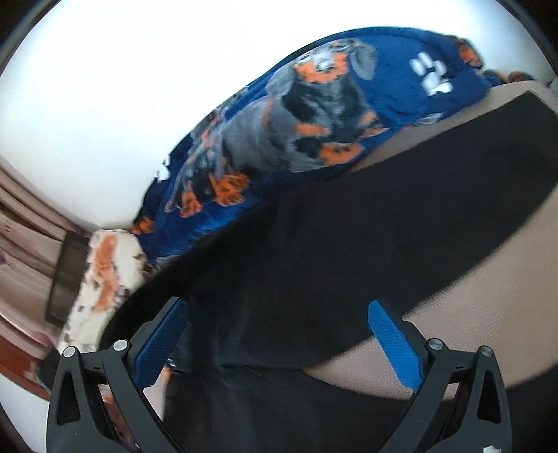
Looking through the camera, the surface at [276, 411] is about 0.18 m away.
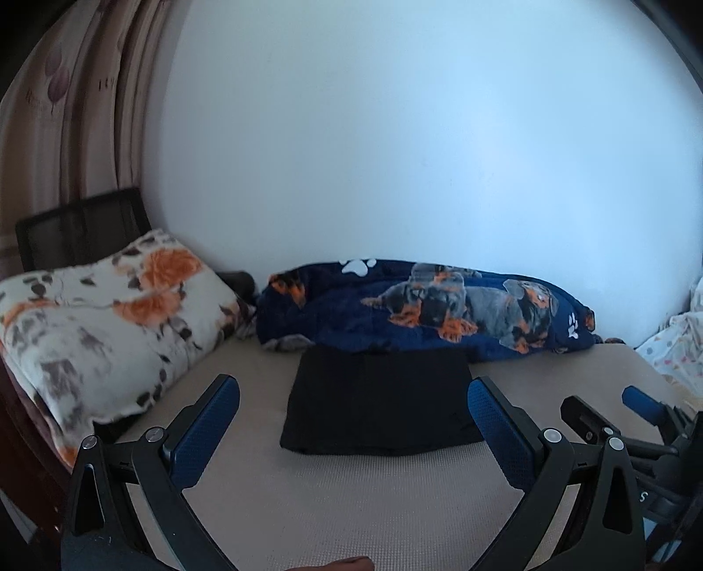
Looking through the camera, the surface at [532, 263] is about 0.62 m away.
